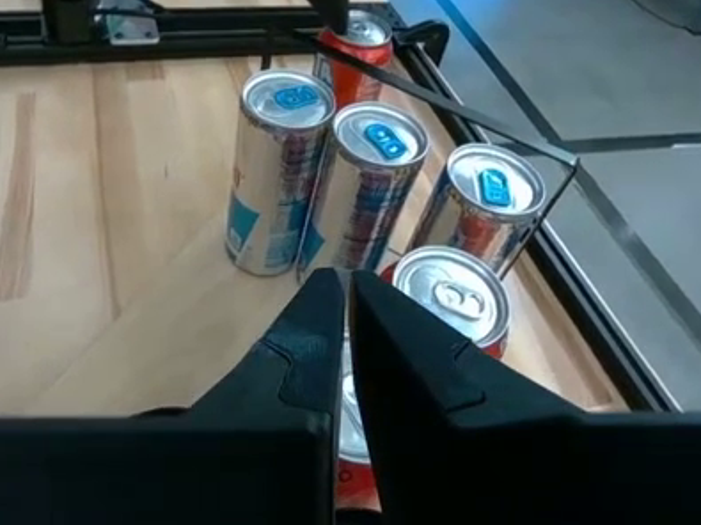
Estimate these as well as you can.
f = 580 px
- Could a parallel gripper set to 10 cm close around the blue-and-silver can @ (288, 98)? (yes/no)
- Yes.
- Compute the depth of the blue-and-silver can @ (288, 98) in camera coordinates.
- 31.8 cm.
